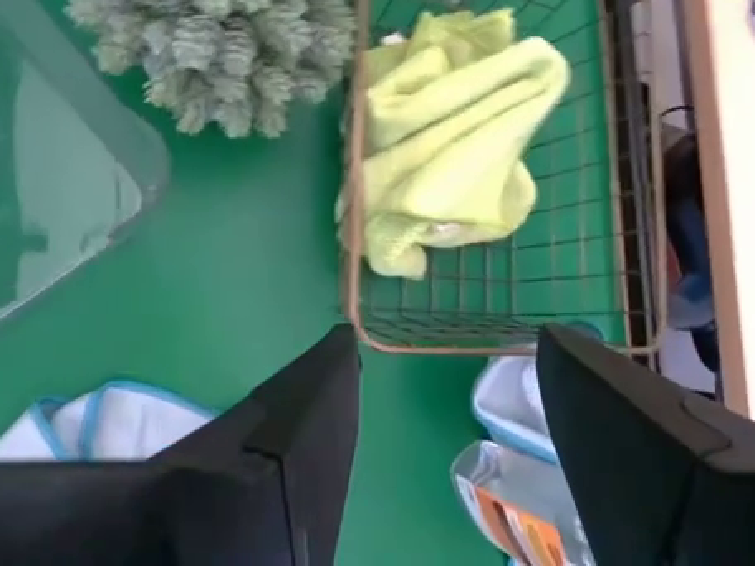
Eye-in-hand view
In the gripper's forward direction, the gap from the tips to the lime green towel near (466, 85) measures 0.24 m.
Along where the gripper points, the separation between its tips and the spiky grey-green ball near (237, 35) is 0.20 m.
The left/right gap between the gripper fingers and the lime green towel near (466, 85) measures 0.03 m to the right.
The end-effector-frame vertical offset from the gripper line to the lime green towel near (466, 85) comes out to 0.05 m up.
